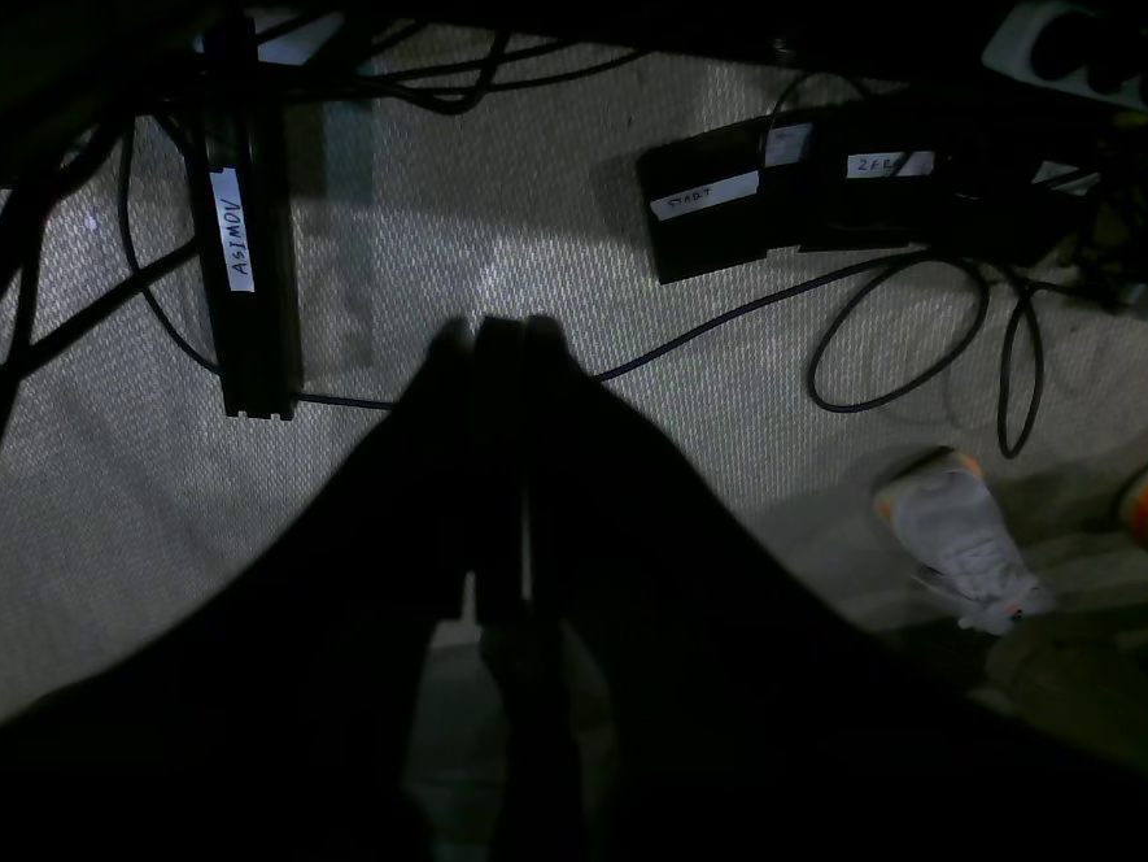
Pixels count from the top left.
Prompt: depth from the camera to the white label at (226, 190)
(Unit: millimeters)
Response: 472 mm.

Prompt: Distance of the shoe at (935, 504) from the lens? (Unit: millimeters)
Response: 757 mm.

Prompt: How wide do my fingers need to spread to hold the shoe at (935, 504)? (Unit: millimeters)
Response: 114 mm.

